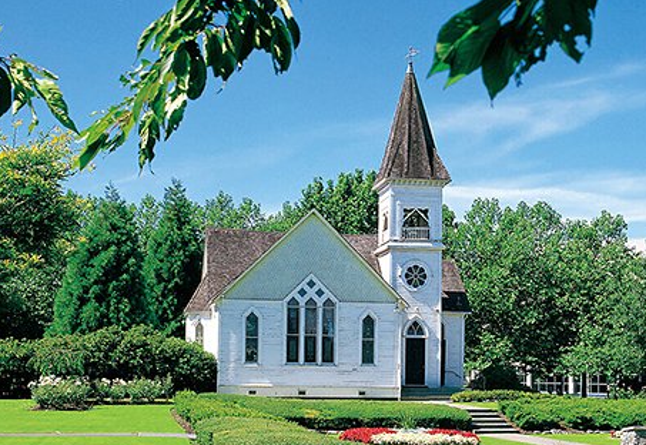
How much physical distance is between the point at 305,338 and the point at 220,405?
11301mm

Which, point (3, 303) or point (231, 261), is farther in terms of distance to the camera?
point (231, 261)

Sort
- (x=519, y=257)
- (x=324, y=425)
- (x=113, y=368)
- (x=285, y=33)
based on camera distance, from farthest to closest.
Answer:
(x=519, y=257) > (x=113, y=368) > (x=324, y=425) > (x=285, y=33)

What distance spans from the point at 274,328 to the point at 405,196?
942 cm

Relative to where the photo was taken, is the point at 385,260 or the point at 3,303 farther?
the point at 385,260

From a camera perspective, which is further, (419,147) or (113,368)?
(419,147)

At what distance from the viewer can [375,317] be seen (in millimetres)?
34403

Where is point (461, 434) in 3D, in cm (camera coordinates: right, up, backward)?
(448, -686, -2401)

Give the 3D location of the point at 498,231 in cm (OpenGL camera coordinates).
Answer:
(1072, -57, -4557)

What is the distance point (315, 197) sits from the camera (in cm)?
6007

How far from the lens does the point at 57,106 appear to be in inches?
150

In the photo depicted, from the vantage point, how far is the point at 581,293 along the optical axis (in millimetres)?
44572

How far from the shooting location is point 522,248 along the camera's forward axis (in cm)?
4393

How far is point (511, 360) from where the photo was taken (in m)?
43.2

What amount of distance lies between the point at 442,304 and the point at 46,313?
2729cm

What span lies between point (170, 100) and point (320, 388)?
30.9 m

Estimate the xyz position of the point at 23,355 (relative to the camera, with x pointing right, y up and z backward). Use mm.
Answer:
(-11935, -5329, -30362)

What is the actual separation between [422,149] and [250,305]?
11864 millimetres

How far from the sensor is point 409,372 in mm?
36518

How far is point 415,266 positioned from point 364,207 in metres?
21.0

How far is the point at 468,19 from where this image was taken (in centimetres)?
180

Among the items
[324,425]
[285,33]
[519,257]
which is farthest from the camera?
[519,257]

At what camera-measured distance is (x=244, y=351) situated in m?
33.1
